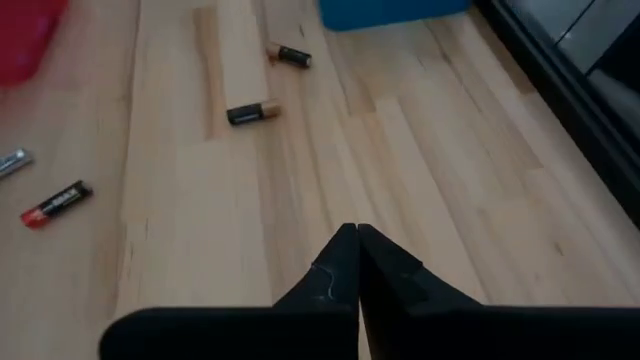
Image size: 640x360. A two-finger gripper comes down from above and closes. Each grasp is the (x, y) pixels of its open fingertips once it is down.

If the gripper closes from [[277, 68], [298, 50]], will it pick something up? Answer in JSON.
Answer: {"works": true}

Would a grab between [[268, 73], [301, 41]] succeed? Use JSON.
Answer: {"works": true}

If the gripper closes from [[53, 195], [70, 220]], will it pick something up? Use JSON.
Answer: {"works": true}

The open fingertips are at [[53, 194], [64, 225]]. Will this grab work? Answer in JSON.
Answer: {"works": true}

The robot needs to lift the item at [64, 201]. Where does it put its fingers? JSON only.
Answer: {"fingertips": [[51, 186], [68, 234]]}

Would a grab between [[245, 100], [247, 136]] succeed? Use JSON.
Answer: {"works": true}

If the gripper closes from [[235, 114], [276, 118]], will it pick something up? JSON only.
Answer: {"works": false, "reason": "too_narrow"}

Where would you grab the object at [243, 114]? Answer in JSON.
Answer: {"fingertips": [[245, 97], [266, 135]]}

